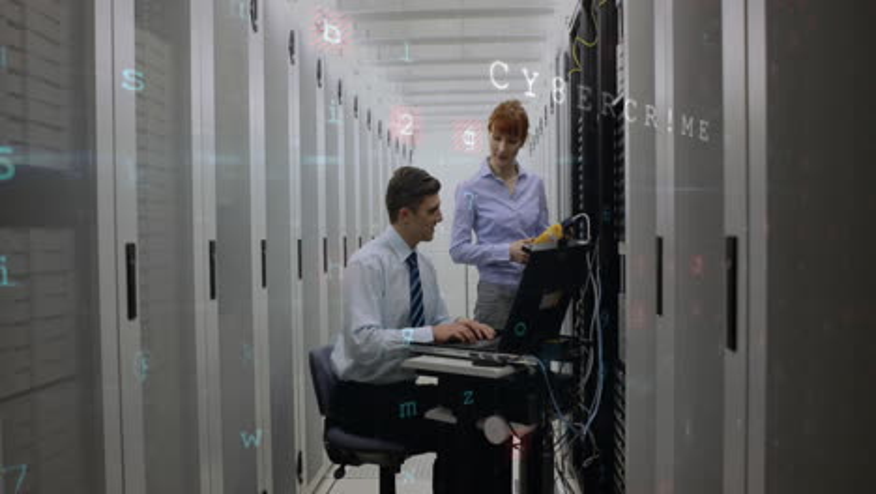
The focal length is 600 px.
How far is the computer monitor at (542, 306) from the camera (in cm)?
170.5
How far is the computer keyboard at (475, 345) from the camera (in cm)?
180.5
